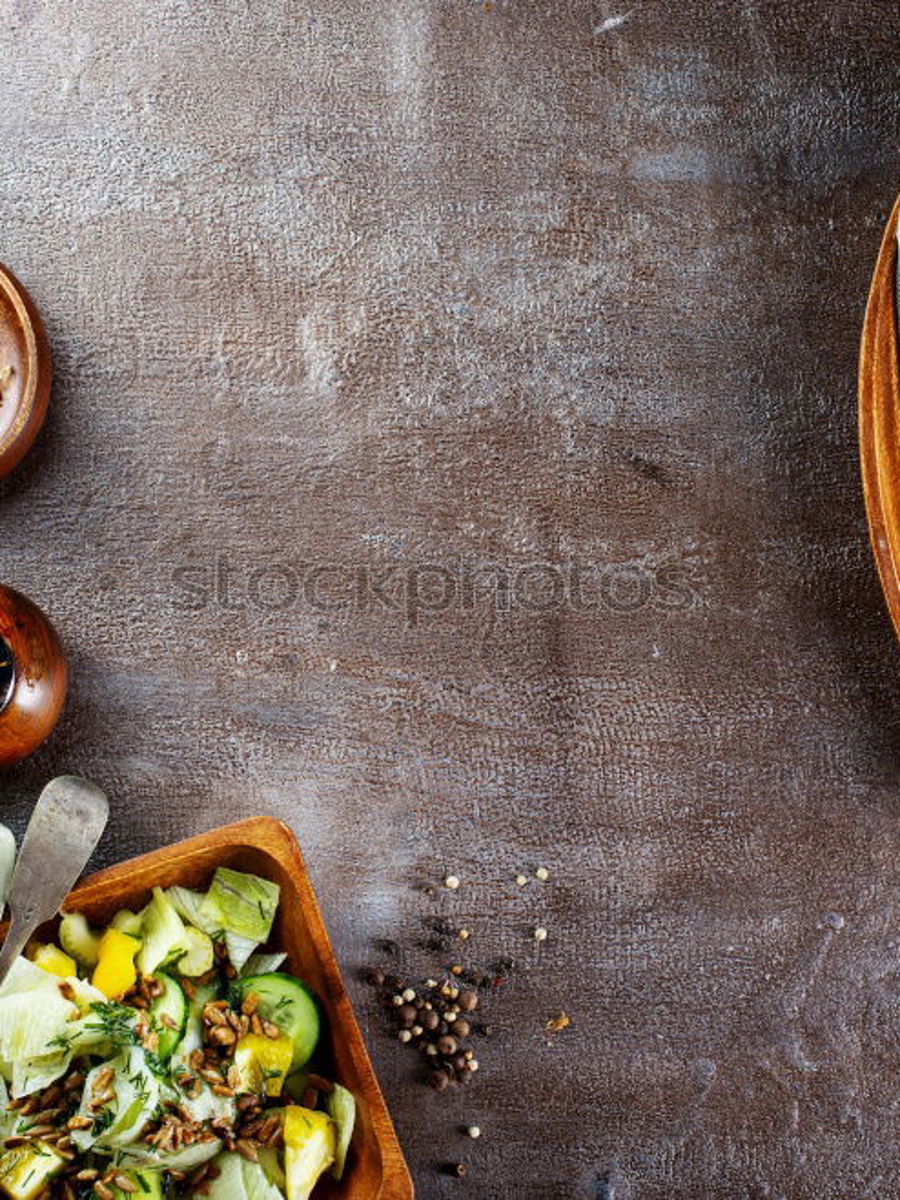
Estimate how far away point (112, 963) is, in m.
0.726
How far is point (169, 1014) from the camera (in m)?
0.720
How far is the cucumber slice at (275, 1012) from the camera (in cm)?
73.2
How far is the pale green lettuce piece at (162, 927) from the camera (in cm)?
73.2
